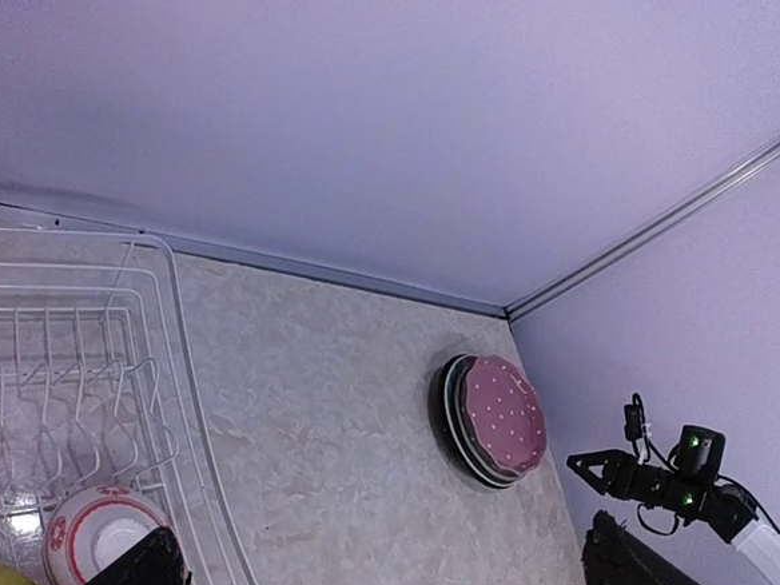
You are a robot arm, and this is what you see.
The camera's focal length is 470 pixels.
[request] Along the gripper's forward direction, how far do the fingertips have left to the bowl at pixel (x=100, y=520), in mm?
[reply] Around 119 mm to go.
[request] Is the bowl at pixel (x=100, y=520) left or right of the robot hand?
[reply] Left, that's it.
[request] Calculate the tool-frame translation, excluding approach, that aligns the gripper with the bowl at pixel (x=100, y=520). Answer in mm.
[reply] The gripper should go 191 mm left and 154 mm down.
